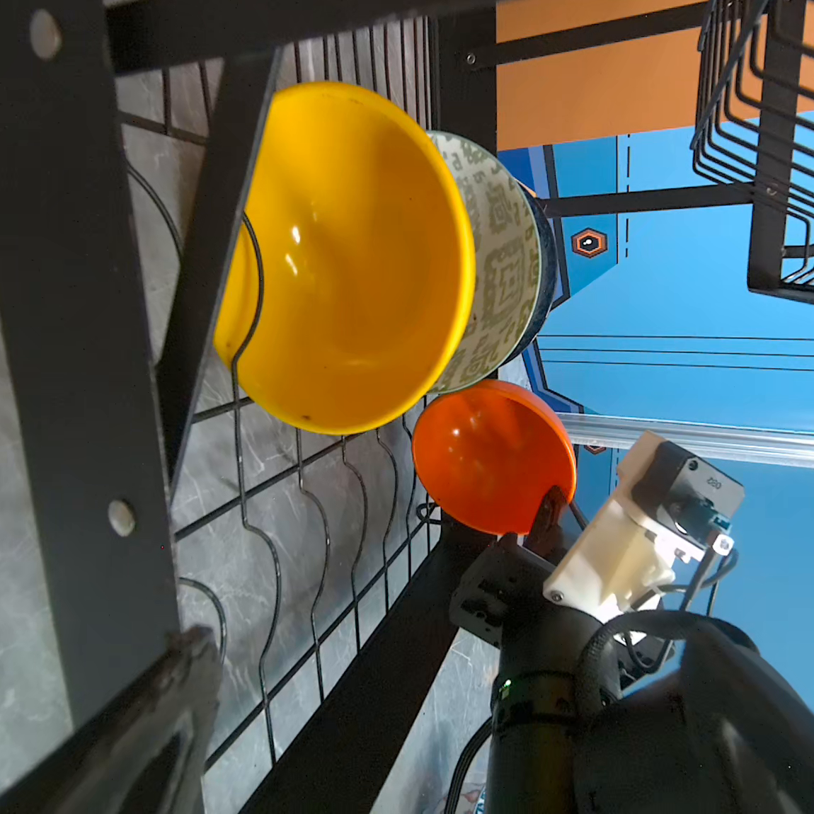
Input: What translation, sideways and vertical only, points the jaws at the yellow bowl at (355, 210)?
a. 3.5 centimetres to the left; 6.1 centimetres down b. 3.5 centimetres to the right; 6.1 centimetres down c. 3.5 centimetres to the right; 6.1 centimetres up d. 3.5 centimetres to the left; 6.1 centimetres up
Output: d
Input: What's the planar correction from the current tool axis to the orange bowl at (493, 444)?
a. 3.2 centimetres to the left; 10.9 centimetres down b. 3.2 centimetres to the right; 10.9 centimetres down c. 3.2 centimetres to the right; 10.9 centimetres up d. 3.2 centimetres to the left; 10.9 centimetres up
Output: b
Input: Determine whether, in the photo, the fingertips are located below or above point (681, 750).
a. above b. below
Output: a
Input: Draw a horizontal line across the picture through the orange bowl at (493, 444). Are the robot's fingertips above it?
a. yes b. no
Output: b
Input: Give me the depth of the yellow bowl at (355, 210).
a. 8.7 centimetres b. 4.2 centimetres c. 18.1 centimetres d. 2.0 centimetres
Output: c
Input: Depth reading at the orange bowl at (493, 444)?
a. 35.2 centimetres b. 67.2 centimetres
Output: a
